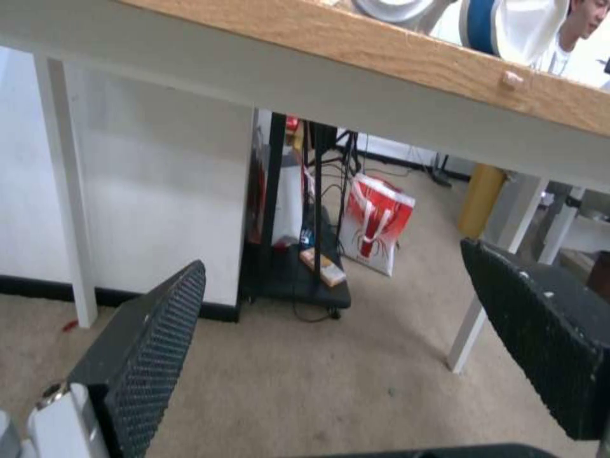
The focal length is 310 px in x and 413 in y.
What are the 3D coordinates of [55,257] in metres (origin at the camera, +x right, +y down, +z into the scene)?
(-0.762, 0.049, 0.907)

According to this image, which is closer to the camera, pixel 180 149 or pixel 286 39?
pixel 286 39

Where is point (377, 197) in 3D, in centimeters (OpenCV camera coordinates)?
(31.1, -12.8, 141.6)

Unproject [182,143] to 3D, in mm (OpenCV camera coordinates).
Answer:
(-344, -186, 828)

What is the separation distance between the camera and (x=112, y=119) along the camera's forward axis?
0.787 m

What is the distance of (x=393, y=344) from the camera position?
1148 mm

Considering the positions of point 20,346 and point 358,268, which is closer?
point 20,346

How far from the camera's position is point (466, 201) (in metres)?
2.125

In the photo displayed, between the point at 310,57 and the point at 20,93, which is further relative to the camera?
the point at 20,93

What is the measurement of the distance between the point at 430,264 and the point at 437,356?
24.14 inches

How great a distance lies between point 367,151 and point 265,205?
2.249 meters

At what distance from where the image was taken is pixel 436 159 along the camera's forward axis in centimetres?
312.7

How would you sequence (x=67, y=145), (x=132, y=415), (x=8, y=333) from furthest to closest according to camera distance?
1. (x=8, y=333)
2. (x=67, y=145)
3. (x=132, y=415)

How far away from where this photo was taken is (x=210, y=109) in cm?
80.5

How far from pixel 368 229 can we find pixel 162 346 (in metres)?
1.382

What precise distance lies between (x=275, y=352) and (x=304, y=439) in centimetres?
24.6

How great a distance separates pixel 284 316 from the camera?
1126mm

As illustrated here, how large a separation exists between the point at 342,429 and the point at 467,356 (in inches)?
24.52

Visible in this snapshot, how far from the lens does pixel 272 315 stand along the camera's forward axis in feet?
3.663

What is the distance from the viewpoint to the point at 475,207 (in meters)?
2.024

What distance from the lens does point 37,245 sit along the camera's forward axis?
0.887 m

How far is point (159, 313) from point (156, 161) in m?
0.857

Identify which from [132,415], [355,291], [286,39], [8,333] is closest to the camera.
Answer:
[132,415]
